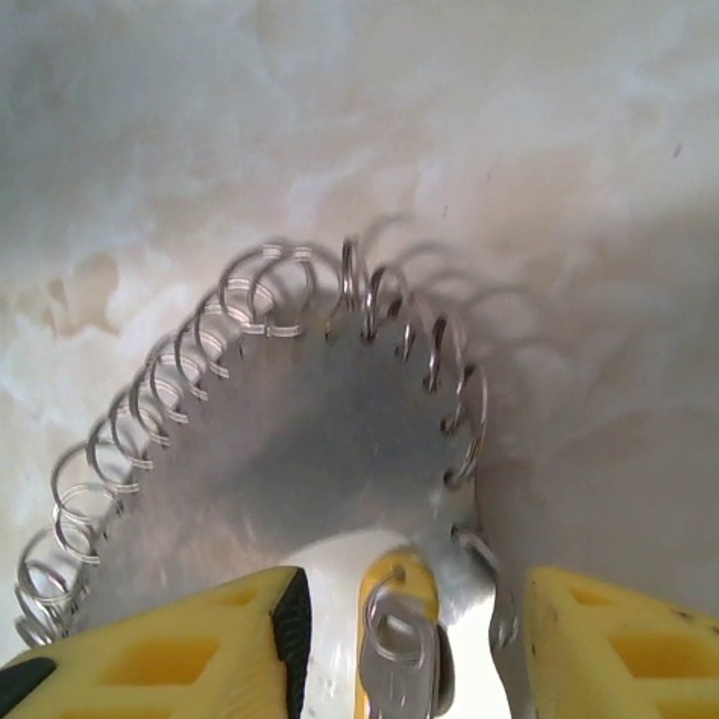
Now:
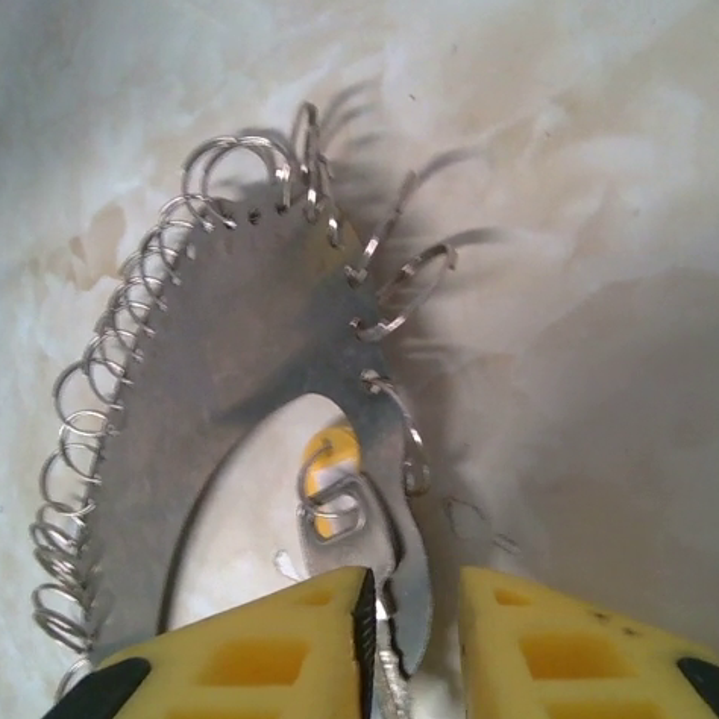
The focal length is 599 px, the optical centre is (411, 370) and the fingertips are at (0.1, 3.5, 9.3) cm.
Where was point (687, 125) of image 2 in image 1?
[704, 285]
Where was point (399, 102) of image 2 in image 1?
[433, 214]
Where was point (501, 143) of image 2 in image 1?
[533, 271]
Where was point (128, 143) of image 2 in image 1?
[126, 198]
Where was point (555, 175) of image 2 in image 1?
[583, 308]
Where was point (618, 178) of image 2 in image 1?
[641, 321]
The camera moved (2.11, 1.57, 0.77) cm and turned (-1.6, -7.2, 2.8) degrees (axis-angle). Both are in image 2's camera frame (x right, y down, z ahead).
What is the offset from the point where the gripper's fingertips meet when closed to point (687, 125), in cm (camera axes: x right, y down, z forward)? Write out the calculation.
Match in image 1: (704, 285)
Lens distortion: small
Corrected for the turn = (704, 285) rotated by (1.6, 7.2, -2.8) degrees = (800, 244)
Shift in y = 244 - 125 = 119 px
Pixels from centre = 244 - 370 = -126 px
Depth = (focal length * move down - pixels from centre * move ahead) / shift = (599 * 1.57 - (-126) * 0.77) / 119 = (940.43 - (-97.02)) / 119 = 1037.45 / 119 = 8.7 cm
Right of the camera = (x - centre x) * depth / focal length = (687 - 411) * 8.7 / 599 = 4.0 cm
Down from the camera = (y - centre y) * depth / focal length = (125 - 370) * 8.7 / 599 = -3.6 cm
From the fingertips = (right, down, depth) - fingertips = (4.0, -3.6, 8.7) - (0.1, 3.5, 9.3) = (3.9, -7.1, -0.6) cm
Would the fingertips close on that exact spot? no
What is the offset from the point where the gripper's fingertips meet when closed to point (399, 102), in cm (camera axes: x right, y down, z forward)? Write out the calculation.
Match in image 1: (433, 214)
Lens distortion: small
Corrected for the turn = (433, 214) rotated by (1.6, 7.2, -2.8) degrees = (501, 191)
Shift in x = 501 - 399 = 102 px
Pixels from centre = 501 - 411 = 90 px
Depth = (focal length * move right - pixels from centre * move ahead) / shift = (599 * 2.11 - 90 * 0.77) / 102 = (1263.89 - 69.3) / 102 = 1194.59 / 102 = 11.7 cm
Right of the camera = (x - centre x) * depth / focal length = (399 - 411) * 11.7 / 599 = -0.2 cm
Down from the camera = (y - centre y) * depth / focal length = (102 - 370) * 11.7 / 599 = -5.2 cm
From the fingertips = (right, down, depth) - fingertips = (-0.2, -5.2, 11.7) - (0.1, 3.5, 9.3) = (-0.3, -8.7, 2.4) cm
Would the fingertips close on that exact spot? no
